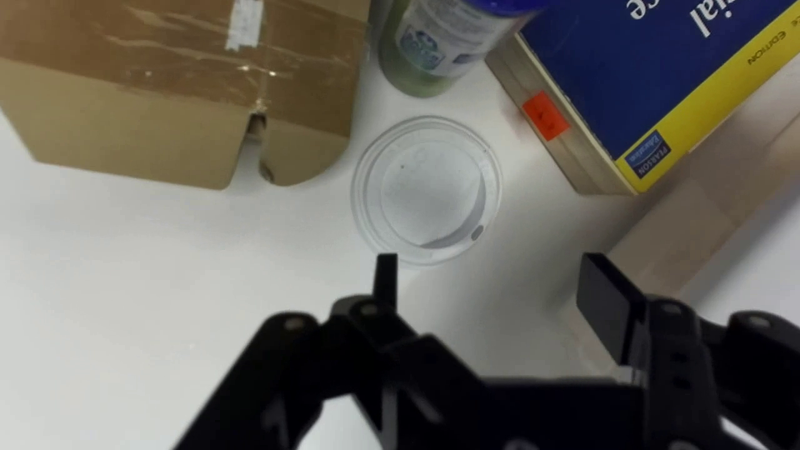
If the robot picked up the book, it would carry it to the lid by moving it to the left in the frame.
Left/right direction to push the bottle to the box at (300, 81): left.
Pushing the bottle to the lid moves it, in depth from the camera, farther
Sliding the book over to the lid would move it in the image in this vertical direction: down.
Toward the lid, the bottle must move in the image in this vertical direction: down.
